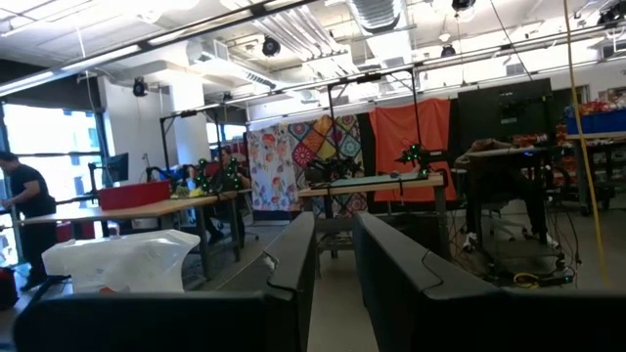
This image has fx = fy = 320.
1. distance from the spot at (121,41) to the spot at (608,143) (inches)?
about 243.6 in
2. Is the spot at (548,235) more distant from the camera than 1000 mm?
yes
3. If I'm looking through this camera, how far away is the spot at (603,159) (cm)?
about 381.7 cm
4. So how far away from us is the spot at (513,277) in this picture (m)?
about 2.415 m
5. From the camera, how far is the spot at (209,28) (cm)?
about 341.1 cm
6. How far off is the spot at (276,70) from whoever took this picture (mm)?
about 5635 mm
